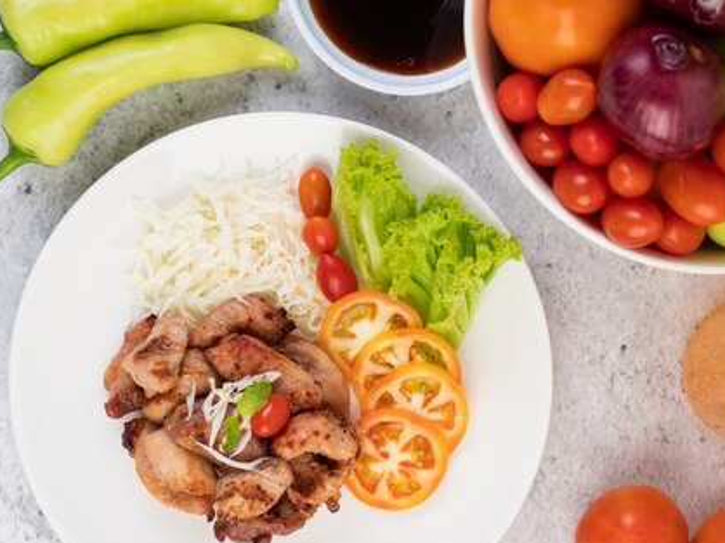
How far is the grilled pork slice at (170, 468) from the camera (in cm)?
68.3
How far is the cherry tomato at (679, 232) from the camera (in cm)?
60.6
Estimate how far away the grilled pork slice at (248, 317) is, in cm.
69.3
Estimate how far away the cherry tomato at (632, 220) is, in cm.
59.5
